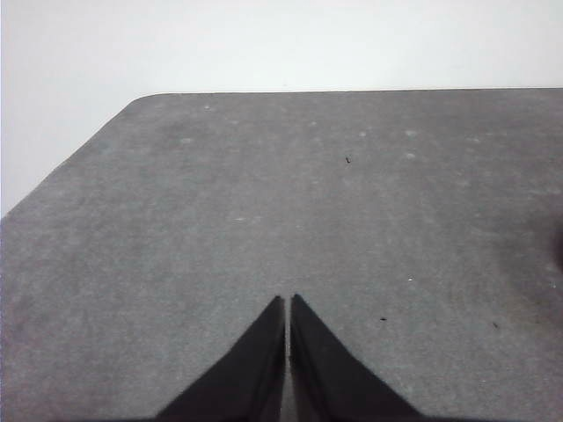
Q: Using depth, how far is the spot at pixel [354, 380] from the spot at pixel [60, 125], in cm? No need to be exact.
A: 79 centimetres
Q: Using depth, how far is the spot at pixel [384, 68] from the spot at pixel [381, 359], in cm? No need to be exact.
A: 56 centimetres
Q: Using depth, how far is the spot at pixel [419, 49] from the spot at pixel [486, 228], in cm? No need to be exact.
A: 42 centimetres
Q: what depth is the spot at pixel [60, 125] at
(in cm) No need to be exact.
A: 72 centimetres
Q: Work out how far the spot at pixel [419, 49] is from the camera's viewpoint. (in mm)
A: 663 millimetres
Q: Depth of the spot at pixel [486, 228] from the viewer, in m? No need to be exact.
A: 0.35 metres
